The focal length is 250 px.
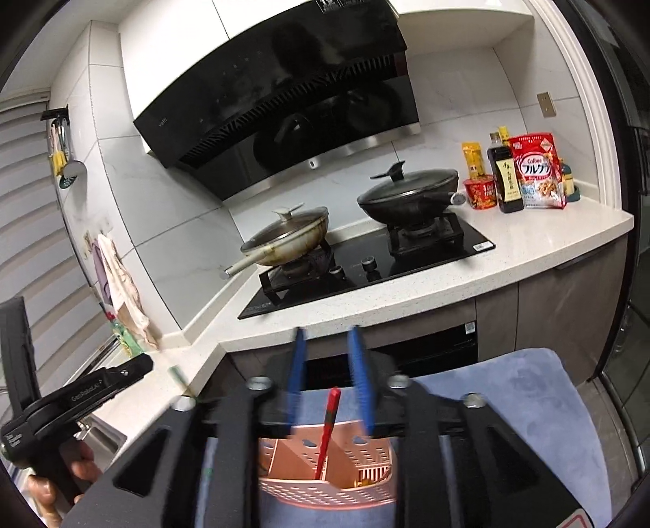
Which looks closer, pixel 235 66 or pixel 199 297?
pixel 235 66

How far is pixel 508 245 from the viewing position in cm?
50.3

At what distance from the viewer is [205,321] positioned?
2.571 feet

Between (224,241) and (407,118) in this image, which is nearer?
(407,118)

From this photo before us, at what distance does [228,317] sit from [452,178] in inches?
31.71

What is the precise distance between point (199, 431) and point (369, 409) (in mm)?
56

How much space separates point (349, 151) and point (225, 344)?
790mm

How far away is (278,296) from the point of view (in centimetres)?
76.7

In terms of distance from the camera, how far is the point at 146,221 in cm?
64.1

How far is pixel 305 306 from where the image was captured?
656 millimetres

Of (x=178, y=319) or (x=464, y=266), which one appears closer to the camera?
(x=464, y=266)

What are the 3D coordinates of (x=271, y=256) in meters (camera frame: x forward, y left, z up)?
(0.722, 0.160, 0.049)

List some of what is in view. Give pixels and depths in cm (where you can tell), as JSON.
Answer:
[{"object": "caddy", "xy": [325, 494]}, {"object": "blue towel", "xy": [528, 406]}, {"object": "red chopstick", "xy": [327, 431], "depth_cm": 20.5}]

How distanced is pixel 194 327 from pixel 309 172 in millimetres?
740

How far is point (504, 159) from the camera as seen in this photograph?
0.579 m

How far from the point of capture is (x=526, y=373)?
279 millimetres

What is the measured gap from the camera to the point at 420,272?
577mm

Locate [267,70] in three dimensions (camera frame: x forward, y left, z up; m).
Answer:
(0.522, 0.167, 0.566)
